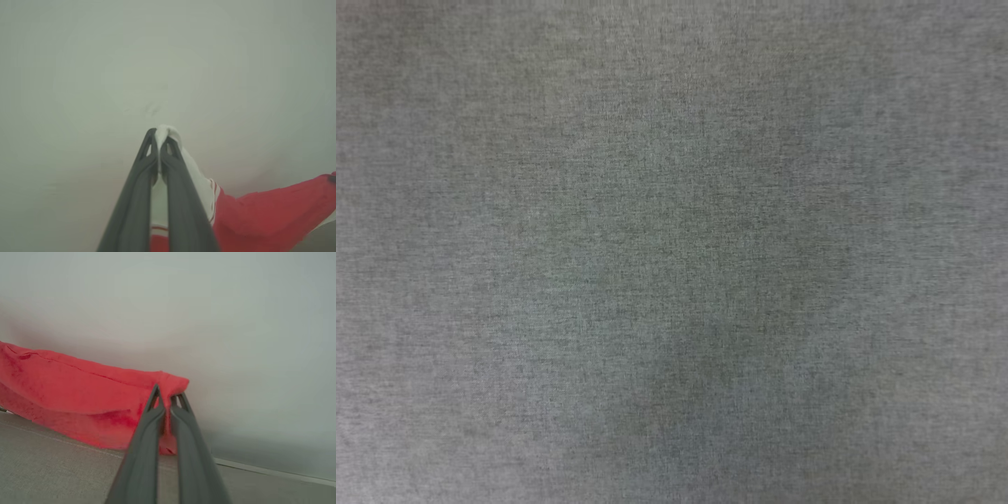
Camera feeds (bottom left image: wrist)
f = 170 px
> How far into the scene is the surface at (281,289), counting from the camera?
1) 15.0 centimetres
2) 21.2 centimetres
1) 15.0 centimetres
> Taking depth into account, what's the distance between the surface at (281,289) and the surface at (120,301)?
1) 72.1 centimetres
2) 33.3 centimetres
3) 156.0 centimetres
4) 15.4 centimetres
4) 15.4 centimetres
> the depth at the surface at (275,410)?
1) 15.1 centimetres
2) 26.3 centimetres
2) 26.3 centimetres
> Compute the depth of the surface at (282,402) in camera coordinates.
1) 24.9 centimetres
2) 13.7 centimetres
1) 24.9 centimetres
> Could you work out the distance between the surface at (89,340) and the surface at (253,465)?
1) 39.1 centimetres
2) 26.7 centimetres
1) 39.1 centimetres
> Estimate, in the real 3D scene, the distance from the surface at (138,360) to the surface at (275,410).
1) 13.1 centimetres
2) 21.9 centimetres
2) 21.9 centimetres
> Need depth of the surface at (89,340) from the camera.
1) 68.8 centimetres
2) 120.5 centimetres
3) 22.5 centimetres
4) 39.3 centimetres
3) 22.5 centimetres
